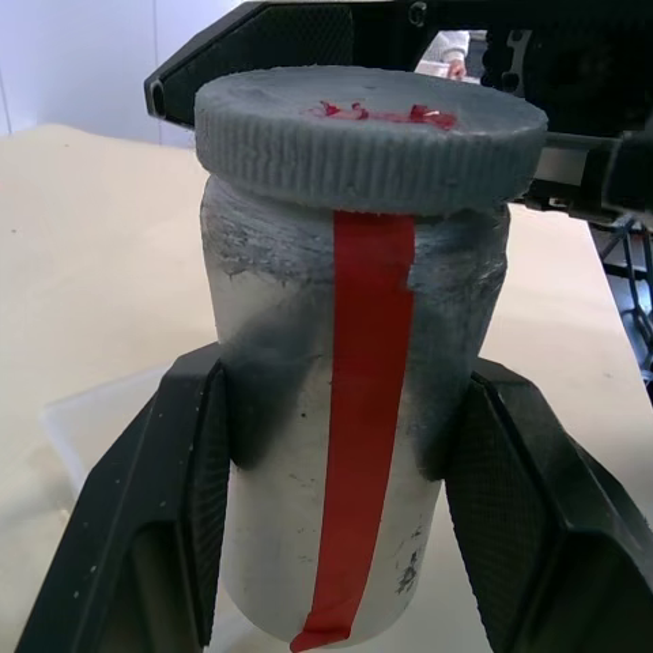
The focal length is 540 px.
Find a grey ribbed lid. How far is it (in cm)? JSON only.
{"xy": [331, 136], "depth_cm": 5.8}
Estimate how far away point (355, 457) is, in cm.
7.6
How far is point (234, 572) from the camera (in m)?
0.100
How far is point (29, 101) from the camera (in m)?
0.793
